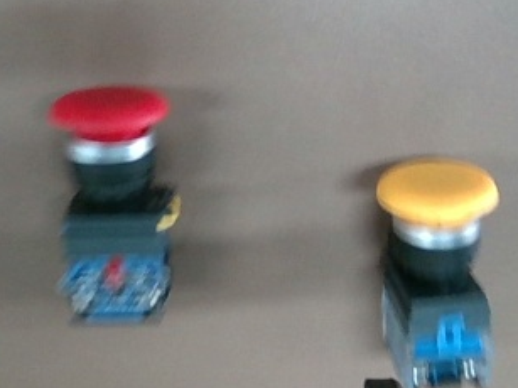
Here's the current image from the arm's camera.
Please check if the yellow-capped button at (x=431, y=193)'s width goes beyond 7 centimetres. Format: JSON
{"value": false}
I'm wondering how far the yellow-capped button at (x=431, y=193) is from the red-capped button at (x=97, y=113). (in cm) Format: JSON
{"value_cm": 11.2}
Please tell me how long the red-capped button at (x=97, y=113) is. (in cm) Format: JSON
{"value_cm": 3.8}
